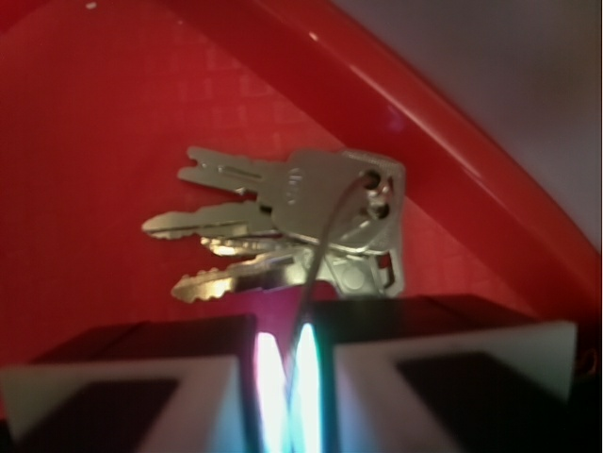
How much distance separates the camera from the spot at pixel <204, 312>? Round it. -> 8cm
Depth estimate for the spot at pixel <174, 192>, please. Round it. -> 8cm
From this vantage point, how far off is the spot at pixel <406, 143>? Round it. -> 8cm
